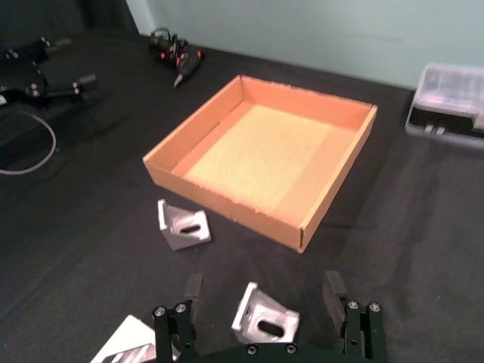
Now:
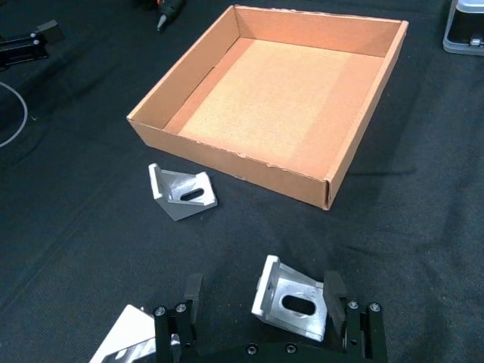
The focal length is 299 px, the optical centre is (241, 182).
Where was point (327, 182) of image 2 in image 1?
[301, 229]
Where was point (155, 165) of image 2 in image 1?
[163, 202]
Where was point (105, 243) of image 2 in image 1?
[110, 263]
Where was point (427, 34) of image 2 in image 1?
[394, 117]
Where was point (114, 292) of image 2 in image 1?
[114, 307]
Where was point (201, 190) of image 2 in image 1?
[198, 226]
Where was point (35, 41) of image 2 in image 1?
[76, 91]
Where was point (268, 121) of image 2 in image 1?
[259, 174]
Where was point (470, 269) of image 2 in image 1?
[411, 310]
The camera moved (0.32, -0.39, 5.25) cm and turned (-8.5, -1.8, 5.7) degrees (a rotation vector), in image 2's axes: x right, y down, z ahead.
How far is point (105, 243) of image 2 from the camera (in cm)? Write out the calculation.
Same point in image 1: (110, 263)
Lens distortion: small
Without the rotation = (110, 263) rotated by (8.5, 1.8, -5.7) degrees = (131, 228)
Disparity in x = 131 - 105 = 26 px
Pixels from centre = 131 - 241 = -110 px
Depth = (focal length · move right - pixels from centre · move ahead) / disparity = (299 · 0.32 - (-110) · 5.25) / 26 = (95.68 - (-577.5)) / 26 = 673.18 / 26 = 25.9 cm
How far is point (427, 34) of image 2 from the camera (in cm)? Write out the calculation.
Same point in image 1: (394, 117)
Lens distortion: small
Without the rotation = (394, 117) rotated by (8.5, 1.8, -5.7) degrees = (404, 50)
Disparity in x = 404 - 427 = -23 px
Pixels from centre = 404 - 241 = 163 px
Depth = (focal length · move right - pixels from centre · move ahead) / disparity = (299 · 0.32 - 163 · 5.25) / (-23) = (95.68 - 855.75) / (-23) = -760.07 / (-23) = 33.0 cm
